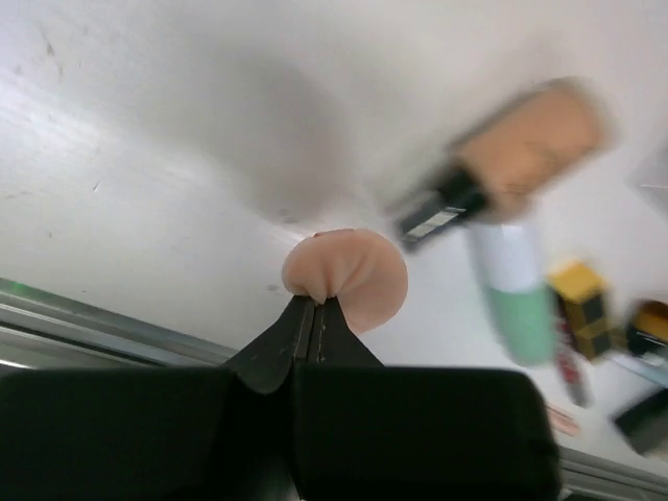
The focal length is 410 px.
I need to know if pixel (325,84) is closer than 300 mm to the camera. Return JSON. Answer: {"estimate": true}
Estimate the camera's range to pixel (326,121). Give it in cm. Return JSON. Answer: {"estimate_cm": 16.7}
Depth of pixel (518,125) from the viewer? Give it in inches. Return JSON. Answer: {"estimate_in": 6.4}
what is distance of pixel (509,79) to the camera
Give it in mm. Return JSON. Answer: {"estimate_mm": 174}
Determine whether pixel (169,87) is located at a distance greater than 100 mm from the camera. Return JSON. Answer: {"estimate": true}
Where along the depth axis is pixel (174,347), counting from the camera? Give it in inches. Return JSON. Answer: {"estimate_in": 8.5}
